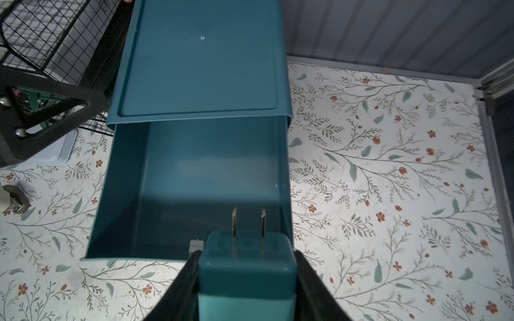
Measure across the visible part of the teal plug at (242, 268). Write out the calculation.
Physical span ≈ 3.7 cm
Opposite edges: (198, 268), (297, 268)
Span in pixels = 297 − 198 = 99 px
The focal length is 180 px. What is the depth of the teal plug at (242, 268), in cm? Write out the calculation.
Distance = focal length × physical span / span in pixels = 180 × 3.7 / 99 = 6.7 cm
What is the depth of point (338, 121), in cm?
40.9
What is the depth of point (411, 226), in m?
0.339
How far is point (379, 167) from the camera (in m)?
0.374
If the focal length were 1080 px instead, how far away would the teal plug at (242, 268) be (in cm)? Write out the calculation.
Distance = focal length × physical span / span in pixels = 1080 × 3.7 / 99 = 40.4 cm
